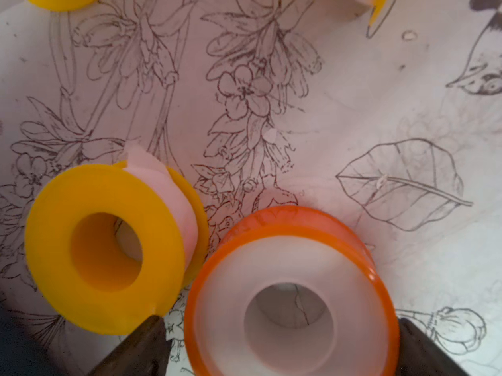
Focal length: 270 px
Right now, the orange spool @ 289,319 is 1.7 cm from the gripper tips.
